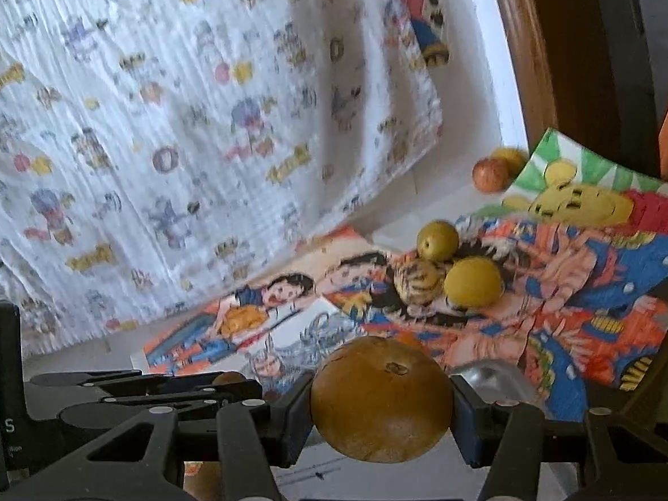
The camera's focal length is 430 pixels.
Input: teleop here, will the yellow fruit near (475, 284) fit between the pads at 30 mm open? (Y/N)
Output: N
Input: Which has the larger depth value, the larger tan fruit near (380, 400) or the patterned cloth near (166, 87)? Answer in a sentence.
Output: I'd go with the patterned cloth.
